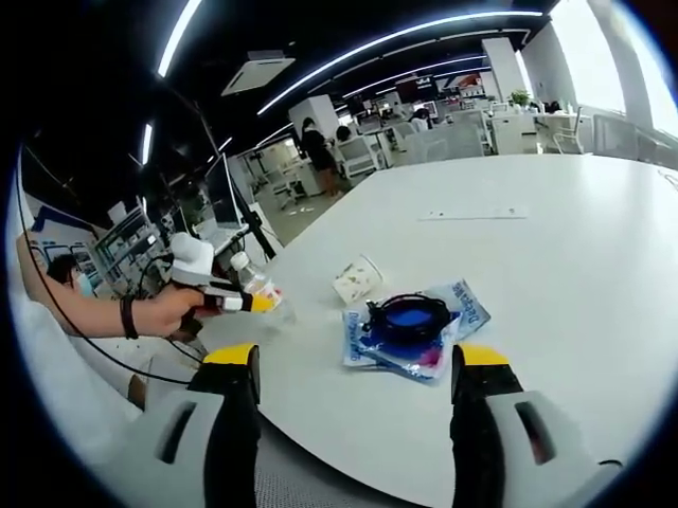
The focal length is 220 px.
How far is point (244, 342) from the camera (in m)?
0.418
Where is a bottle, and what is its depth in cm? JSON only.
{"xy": [255, 283], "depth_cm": 35.8}
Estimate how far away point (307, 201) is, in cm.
457.9
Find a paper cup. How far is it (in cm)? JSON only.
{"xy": [361, 275], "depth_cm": 39.7}
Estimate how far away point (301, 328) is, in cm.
40.4
